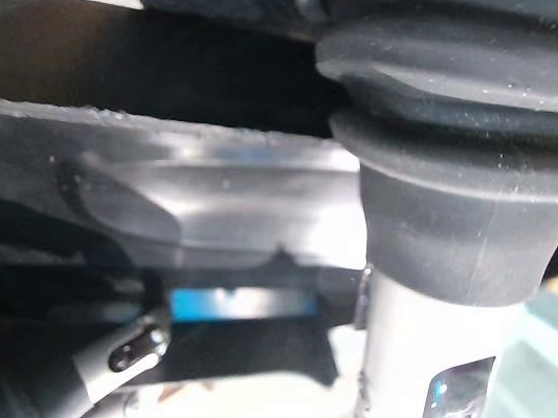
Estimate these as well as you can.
In the real scene, the spot at x=54, y=25 and the spot at x=20, y=68 are separated by 1.6 cm, point to point.
In the real scene, the spot at x=17, y=327 and the spot at x=193, y=64 are separated by 17.2 cm, point to point.
In the real scene, the spot at x=19, y=67 and the spot at x=490, y=257 are separated by 11.4 cm, point to point.
From the viewpoint of this photo, the spot at x=193, y=64 is 8.5 cm away.
The depth of the spot at x=20, y=68 is 7.5 cm.
Checking the spot at x=17, y=327 against the spot at x=287, y=341, the farther from the camera turns out to be the spot at x=17, y=327.
From the lens, the spot at x=19, y=67 is about 7.5 cm away.
